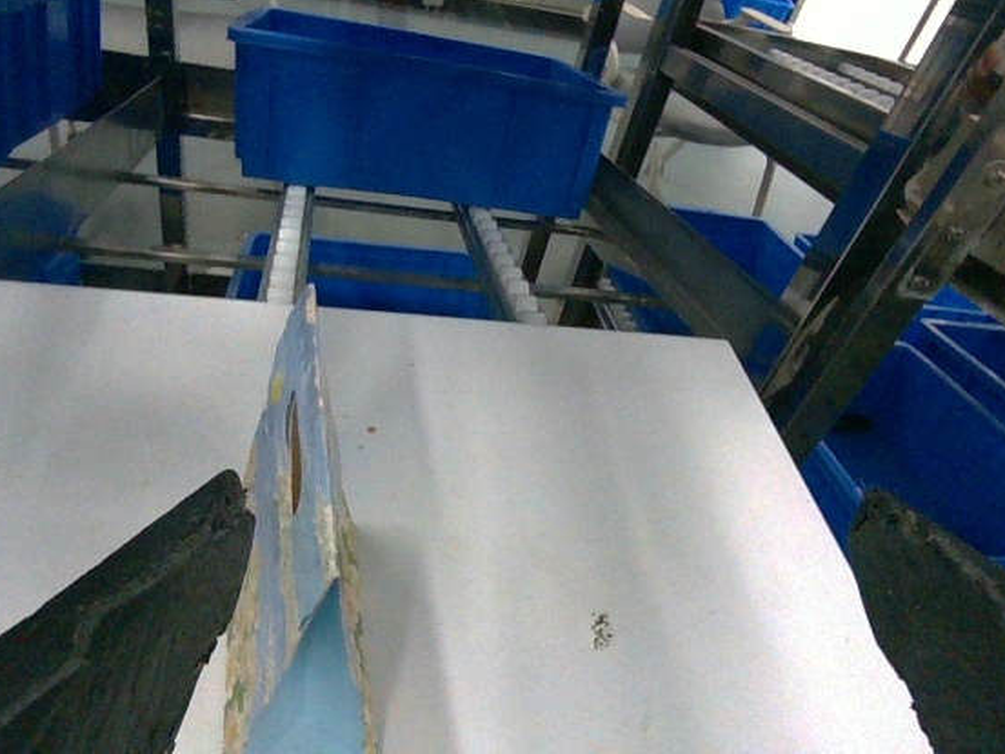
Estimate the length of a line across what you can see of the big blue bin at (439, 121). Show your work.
Actual size ≈ 44.6 cm
Opposite edges: (237, 89), (599, 147)
Apparent size = sqrt((599 - 237)^2 + (147 - 89)^2) = 367 px
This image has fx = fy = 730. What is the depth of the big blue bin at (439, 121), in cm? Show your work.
Distance = focal length * actual size / apparent size = 730 * 44.6 / 367 = 88.7 cm
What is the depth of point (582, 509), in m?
0.42
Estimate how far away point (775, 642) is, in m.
0.38
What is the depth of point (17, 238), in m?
0.61
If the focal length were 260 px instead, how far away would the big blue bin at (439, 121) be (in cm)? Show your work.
Distance = focal length * actual size / apparent size = 260 * 44.6 / 367 = 31.6 cm
